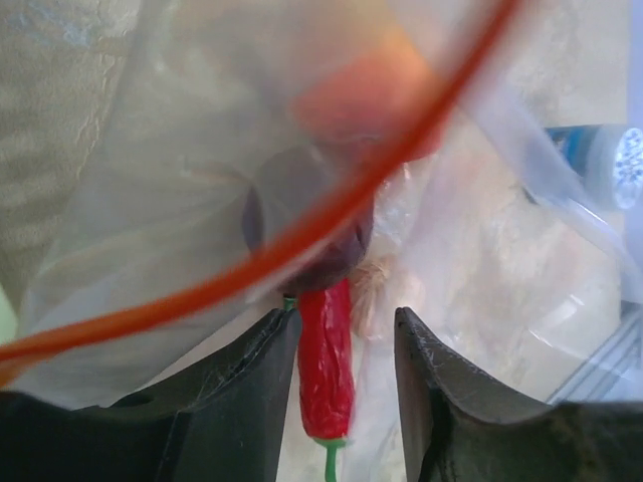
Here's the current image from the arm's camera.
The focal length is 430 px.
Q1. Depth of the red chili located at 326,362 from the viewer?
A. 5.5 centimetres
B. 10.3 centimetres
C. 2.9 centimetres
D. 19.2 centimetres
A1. D. 19.2 centimetres

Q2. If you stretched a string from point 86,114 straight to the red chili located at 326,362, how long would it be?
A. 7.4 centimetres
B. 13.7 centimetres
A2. B. 13.7 centimetres

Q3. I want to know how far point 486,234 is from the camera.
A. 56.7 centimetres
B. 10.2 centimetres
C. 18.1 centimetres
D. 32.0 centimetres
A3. D. 32.0 centimetres

